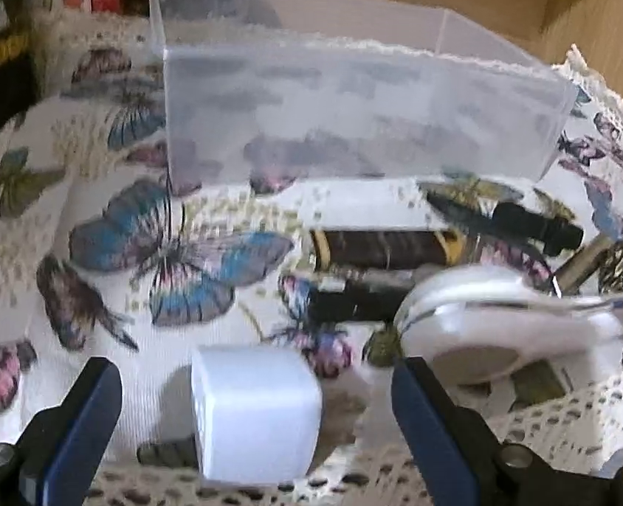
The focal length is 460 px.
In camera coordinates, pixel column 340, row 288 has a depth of 18.8 centimeters.
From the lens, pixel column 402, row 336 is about 15.2 centimeters away.
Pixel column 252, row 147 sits 21.6 centimeters from the camera.
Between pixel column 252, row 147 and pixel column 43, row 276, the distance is 11.5 centimeters.
